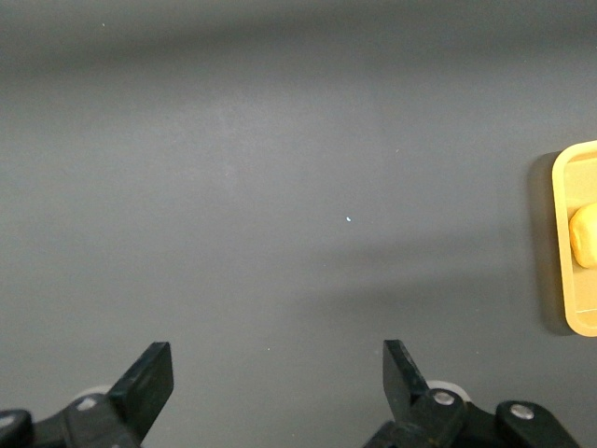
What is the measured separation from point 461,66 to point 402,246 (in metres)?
0.254

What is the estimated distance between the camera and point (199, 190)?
51.1 centimetres

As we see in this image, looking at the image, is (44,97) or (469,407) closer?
(469,407)

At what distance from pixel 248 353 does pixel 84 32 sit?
1.661ft

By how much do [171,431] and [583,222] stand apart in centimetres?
66.7

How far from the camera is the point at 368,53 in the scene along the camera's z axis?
1.580ft

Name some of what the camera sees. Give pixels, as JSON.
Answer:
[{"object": "potato", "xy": [587, 236]}]

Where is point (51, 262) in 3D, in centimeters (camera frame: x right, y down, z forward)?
(-37.0, 5.1, 53.1)

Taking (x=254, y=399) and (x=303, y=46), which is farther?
(x=254, y=399)

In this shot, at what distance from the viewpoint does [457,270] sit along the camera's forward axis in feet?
1.686

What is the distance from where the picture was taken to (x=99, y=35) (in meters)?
0.489

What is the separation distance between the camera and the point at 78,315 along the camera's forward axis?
54.0 centimetres

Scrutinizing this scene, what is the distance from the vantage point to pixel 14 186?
1.701 ft

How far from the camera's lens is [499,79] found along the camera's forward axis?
48.0 centimetres

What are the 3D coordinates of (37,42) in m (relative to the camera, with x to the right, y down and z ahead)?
(-0.362, -0.255, 0.493)

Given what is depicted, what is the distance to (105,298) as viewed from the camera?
21.08 inches

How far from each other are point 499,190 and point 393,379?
449 mm

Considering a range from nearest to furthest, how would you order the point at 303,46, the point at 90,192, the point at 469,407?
the point at 469,407, the point at 303,46, the point at 90,192
